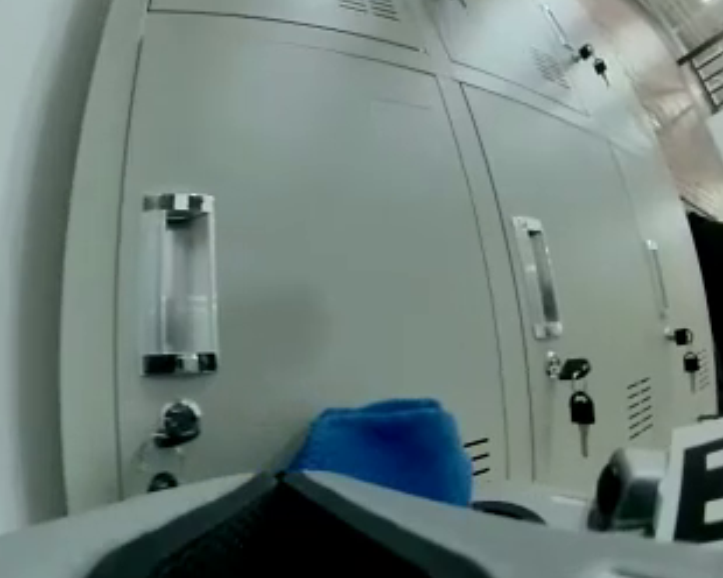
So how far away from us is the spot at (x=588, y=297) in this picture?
0.342 m.

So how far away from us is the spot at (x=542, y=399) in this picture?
0.280 m.

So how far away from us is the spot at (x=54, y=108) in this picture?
0.173 m.

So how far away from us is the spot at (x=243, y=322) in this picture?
0.188 m.

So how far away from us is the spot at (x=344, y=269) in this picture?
0.224 m.

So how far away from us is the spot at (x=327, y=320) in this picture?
0.211 m.

